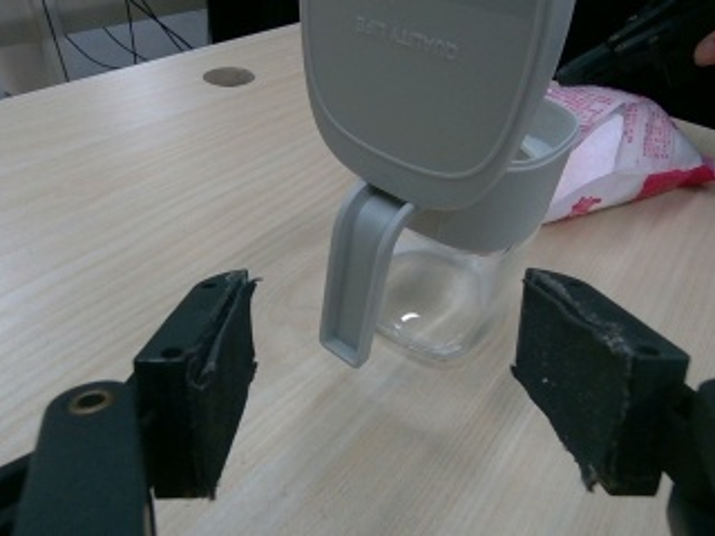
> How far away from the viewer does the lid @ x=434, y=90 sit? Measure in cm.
13.0 cm
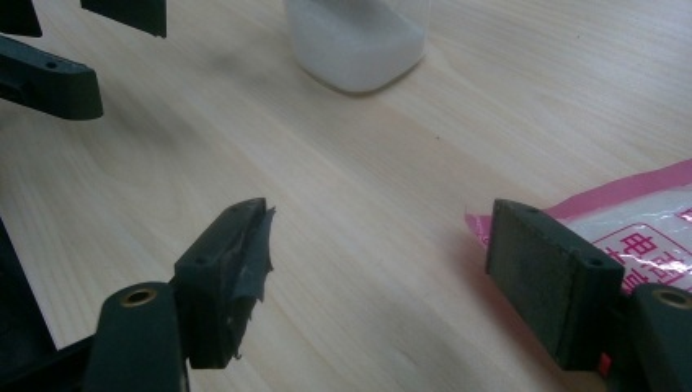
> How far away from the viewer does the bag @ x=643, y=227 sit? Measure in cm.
11.0 cm
